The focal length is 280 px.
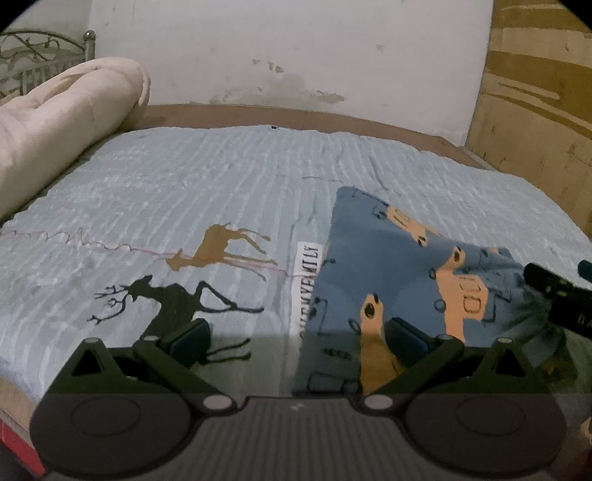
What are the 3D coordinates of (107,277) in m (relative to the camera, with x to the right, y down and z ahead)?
(-0.144, 0.016, 0.170)

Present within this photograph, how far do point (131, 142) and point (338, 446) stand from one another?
632mm

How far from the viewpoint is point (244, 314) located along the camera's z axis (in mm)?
161

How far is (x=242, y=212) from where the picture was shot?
0.27m

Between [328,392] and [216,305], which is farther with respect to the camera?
[216,305]

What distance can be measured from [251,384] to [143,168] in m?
0.38

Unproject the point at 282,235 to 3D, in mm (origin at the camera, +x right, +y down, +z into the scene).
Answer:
(-14, -18, 243)

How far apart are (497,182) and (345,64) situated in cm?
98.6

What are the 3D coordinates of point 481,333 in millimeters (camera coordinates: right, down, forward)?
(125, 53, 152)

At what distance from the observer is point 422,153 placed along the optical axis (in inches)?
21.11

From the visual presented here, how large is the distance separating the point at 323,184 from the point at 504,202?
0.38m

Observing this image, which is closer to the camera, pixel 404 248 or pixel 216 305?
pixel 216 305

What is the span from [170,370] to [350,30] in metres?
1.46

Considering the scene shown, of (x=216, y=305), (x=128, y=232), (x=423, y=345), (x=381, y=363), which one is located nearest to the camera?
(x=423, y=345)

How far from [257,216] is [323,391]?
0.619ft

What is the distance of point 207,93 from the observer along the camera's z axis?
47.33 inches

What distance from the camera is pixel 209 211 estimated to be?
0.27 m

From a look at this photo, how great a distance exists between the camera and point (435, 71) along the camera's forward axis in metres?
1.04

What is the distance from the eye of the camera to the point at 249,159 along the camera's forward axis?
0.41 metres

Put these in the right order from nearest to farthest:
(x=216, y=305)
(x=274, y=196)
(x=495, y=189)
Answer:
1. (x=216, y=305)
2. (x=274, y=196)
3. (x=495, y=189)

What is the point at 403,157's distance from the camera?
487 millimetres

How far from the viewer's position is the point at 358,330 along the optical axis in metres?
0.15

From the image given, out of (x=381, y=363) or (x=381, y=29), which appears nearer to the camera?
(x=381, y=363)
